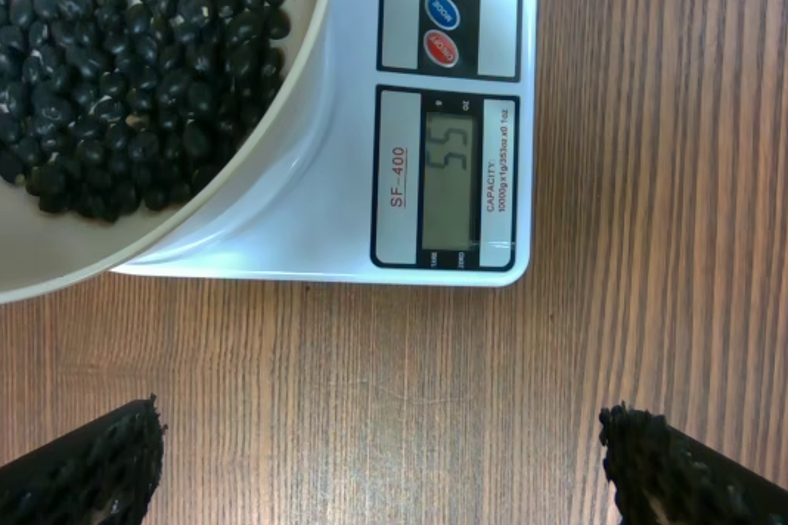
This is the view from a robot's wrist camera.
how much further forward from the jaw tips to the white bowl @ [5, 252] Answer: approx. 1.9 inches
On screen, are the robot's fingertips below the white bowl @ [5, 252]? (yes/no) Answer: yes
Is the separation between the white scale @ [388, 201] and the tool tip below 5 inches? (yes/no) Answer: yes
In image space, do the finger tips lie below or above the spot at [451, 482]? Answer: above
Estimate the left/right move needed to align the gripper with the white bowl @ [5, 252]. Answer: 4.3 inches left
